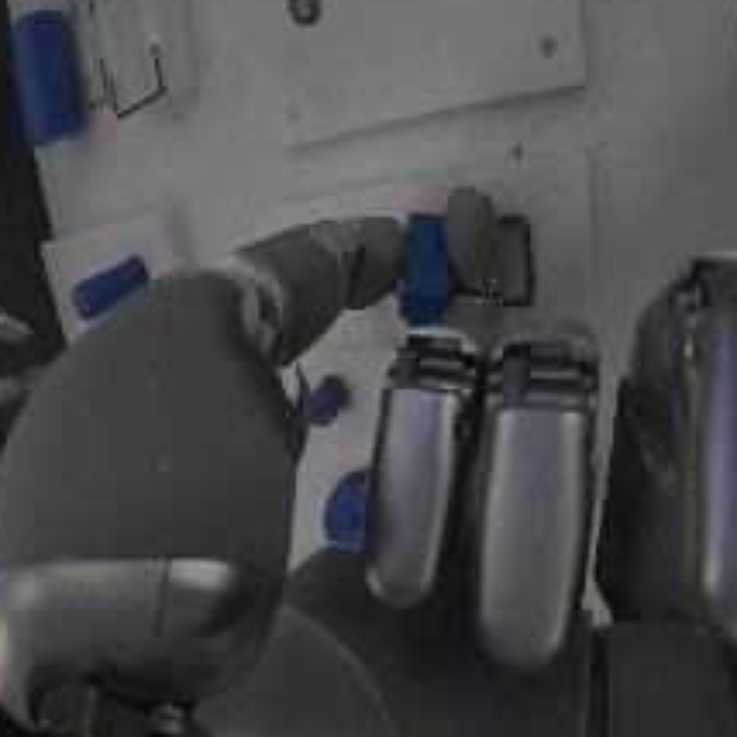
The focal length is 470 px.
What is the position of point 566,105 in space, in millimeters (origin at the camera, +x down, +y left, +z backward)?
(-62, -61, -123)

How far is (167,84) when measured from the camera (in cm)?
16.2

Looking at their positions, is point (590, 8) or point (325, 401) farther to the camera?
point (325, 401)

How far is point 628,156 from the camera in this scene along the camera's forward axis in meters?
0.121

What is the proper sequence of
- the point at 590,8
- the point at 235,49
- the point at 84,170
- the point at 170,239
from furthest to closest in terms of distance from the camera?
the point at 84,170
the point at 170,239
the point at 235,49
the point at 590,8

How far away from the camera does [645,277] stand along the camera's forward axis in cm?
13.2

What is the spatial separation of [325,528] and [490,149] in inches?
6.20

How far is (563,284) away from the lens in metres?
0.137

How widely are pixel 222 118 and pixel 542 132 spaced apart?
5.07 inches

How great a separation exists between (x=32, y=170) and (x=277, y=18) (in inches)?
9.71

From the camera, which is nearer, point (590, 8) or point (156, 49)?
point (590, 8)

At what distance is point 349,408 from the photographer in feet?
0.672

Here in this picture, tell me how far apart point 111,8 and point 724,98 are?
23.7 centimetres

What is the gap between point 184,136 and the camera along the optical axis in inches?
7.47

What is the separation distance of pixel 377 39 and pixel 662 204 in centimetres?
9.9

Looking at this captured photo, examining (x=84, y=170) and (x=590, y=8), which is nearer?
(x=590, y=8)

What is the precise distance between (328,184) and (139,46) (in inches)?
3.81

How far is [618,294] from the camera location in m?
0.138

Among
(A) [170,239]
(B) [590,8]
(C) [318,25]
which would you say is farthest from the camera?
(A) [170,239]

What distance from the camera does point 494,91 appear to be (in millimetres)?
123

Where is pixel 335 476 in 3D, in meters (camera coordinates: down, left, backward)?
(0.042, 0.016, -0.224)

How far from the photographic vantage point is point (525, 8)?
0.361ft

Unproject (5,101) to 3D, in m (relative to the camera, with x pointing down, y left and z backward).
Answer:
(-0.154, 0.279, -0.262)
